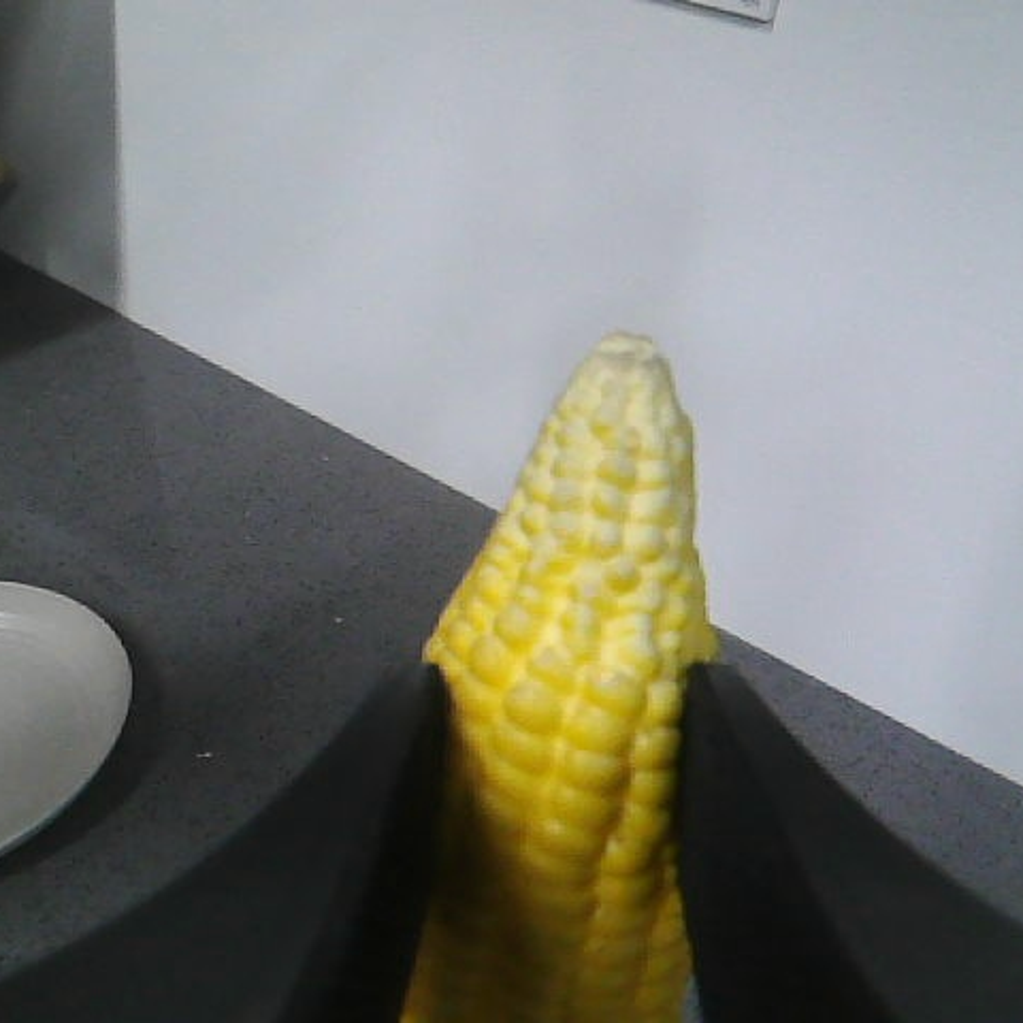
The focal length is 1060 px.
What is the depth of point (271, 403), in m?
0.908
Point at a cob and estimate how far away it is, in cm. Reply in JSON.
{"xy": [570, 634], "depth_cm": 10.4}
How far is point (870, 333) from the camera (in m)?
0.601
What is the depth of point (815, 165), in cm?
58.8
